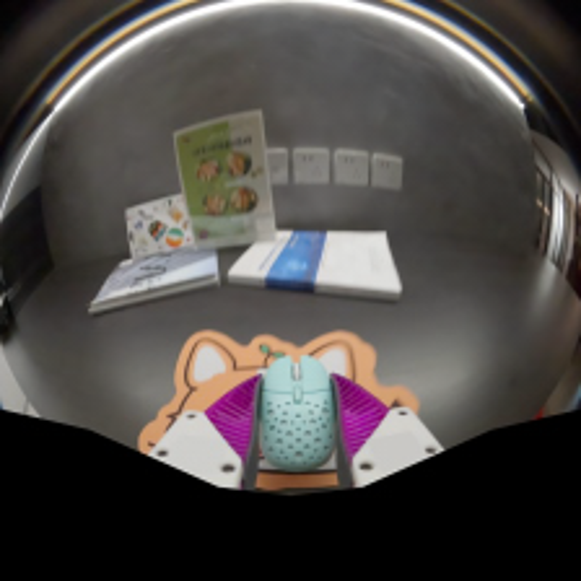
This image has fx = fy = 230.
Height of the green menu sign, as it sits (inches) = 12.3
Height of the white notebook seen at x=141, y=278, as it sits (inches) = 1.0
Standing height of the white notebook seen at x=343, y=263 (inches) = 1.4
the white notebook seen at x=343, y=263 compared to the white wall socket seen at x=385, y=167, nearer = white notebook
